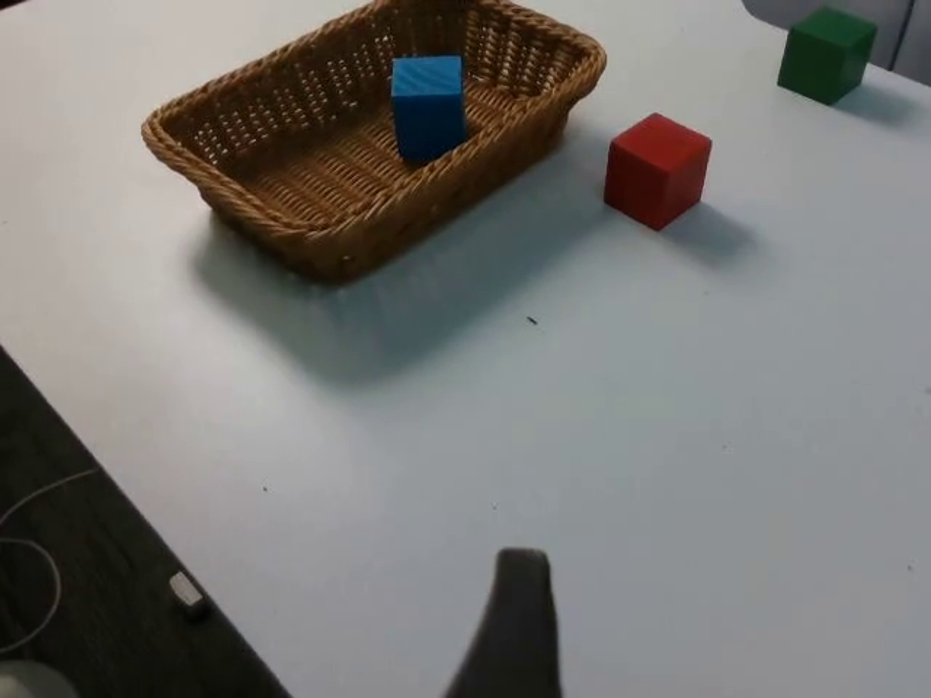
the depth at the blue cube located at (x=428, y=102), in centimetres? 61.3 centimetres from the camera.
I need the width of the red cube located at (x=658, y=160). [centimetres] 7.3 centimetres, roughly.
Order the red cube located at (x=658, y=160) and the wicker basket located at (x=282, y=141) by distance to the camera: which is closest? Going with the red cube.
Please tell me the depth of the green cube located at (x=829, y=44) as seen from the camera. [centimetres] 67.6 centimetres, roughly.
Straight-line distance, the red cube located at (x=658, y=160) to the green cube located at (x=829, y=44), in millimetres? Roughly 212 millimetres.
